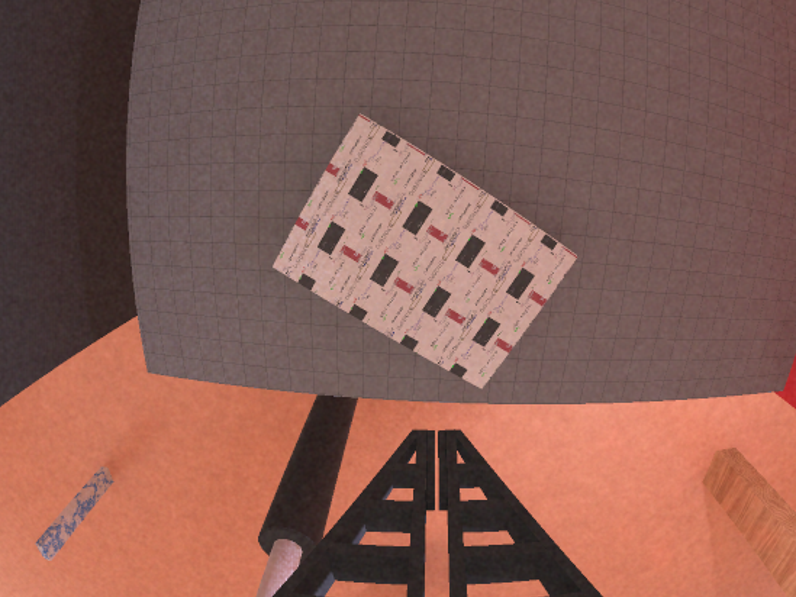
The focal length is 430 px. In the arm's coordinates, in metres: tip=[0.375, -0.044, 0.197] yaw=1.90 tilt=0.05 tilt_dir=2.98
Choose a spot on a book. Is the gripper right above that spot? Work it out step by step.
Book: at (422, 254)
Where the gripper would land: (428, 256)
Gap right in the picture: about -0.006 m
Gap up in the picture: about 0.002 m
Picture right, in the arm's axes = (cos(yaw), sin(yaw)) = (cos(1.90), sin(1.90)) = (-0.323, 0.946)
Picture up, in the arm's axes = (-sin(yaw), cos(yaw)) = (-0.946, -0.323)
Move = gap right * picture right + gap up * picture up = -0.006 * (-0.323, 0.946) + 0.002 * (-0.946, -0.323) = (0.000, -0.006) m
Target = tip + move = (0.375, -0.044) + (0.000, -0.006) = (0.375, -0.050) m
Distance to move = sqrt(0.000^2 + (-0.006)^2) = 0.006 m
Lined up (within 0.02 m)? 0.006 < 0.02, so yes
